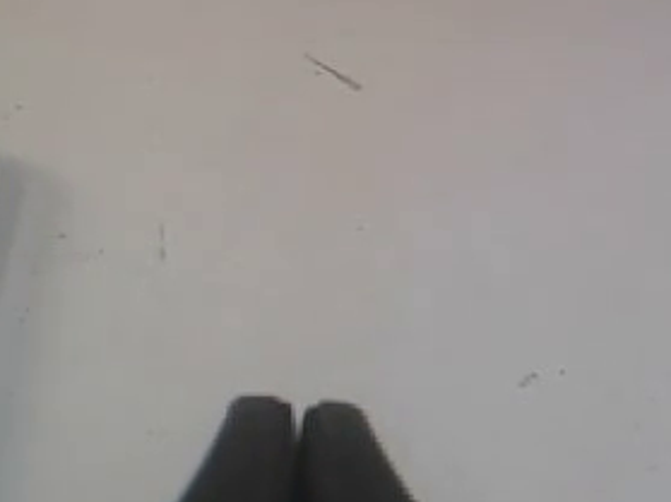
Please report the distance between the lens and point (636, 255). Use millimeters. The distance from the camera to point (636, 255) is 398 mm.
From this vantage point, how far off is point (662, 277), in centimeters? Point (662, 277) has a depth from the camera of 39 cm.
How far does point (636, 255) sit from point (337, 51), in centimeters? A string stretched from point (337, 51) to point (636, 255) would measure 17 cm.
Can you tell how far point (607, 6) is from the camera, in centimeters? Looking through the camera, point (607, 6) is about 55 cm away.
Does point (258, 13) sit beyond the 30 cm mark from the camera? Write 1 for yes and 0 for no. 1
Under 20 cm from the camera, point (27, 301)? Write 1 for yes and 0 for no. 0
